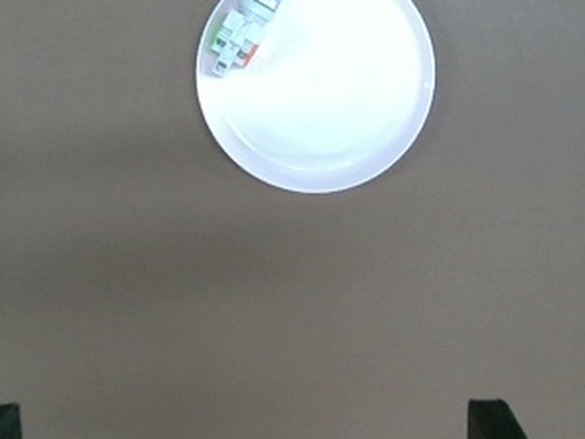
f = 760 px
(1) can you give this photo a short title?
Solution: small parts on a white plate
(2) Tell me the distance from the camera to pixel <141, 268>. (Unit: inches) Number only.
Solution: 24.9
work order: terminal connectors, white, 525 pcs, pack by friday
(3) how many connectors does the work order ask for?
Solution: 525 pcs
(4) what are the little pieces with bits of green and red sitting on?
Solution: they're on the plate, near its upper left edge.
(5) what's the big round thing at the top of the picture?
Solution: it's a white plate.
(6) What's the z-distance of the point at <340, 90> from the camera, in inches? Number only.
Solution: 23.3
